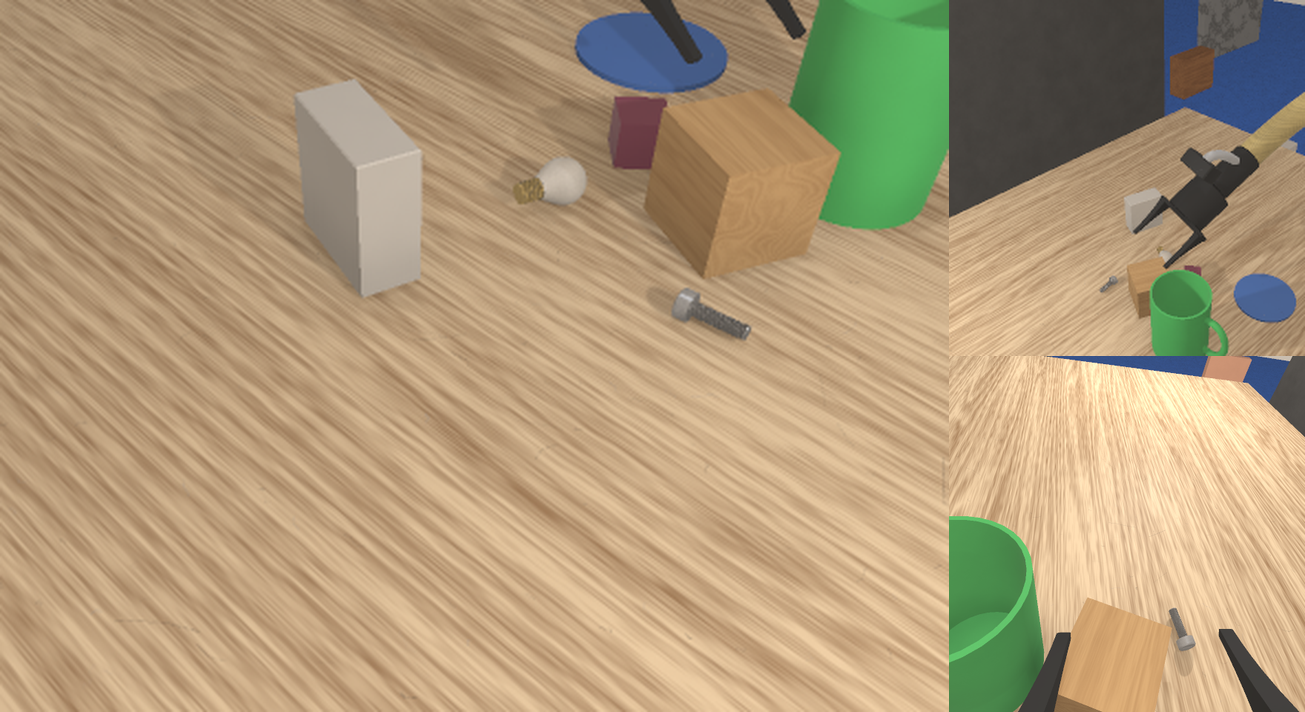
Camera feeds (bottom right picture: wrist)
The range from the camera to the block at column 1113, row 662 is 173 millimeters.
As far as I can tell, the mug at column 956, row 609 is 218 millimeters from the camera.
The range from the camera to the bolt at column 1184, row 639 is 239 millimeters.
Of the pair the spot at pixel column 1025, row 630 and the spot at pixel column 985, row 461, the one farther out is the spot at pixel column 985, row 461.
The distance between the lens and the spot at pixel column 969, row 627 is 229 millimeters.
